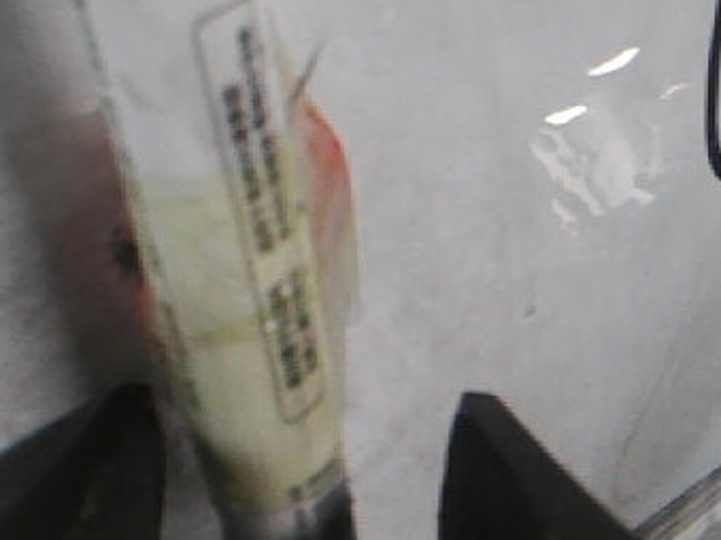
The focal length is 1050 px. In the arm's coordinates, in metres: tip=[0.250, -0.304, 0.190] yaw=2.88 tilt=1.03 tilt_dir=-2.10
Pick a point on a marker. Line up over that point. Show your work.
Marker: pixel (260, 424)
Going straight down, the gripper lands at: (242, 502)
Error right in the image ≈ -0.015 m
Error up in the image ≈ -0.007 m, after correcting for the viewing angle (in raw pixels, the point is above the landing spot)
Image right, in the arm's axes = (cos(yaw), sin(yaw)) = (cos(2.88), sin(2.88)) = (-0.966, 0.259)
Image up, in the arm's axes = (-sin(yaw), cos(yaw)) = (-0.259, -0.966)
Move = error right · image right + error up · image up = -0.015 · (-0.966, 0.259) + (-0.007) · (-0.259, -0.966) = (0.016, 0.003) m
Target = tip + move = (0.250, -0.304) + (0.016, 0.003) = (0.266, -0.301) m
Distance to move = √(0.016² + 0.003²) = 0.016 m
Lined up to begin with (within 0.02 m)? 0.016 < 0.02, so yes
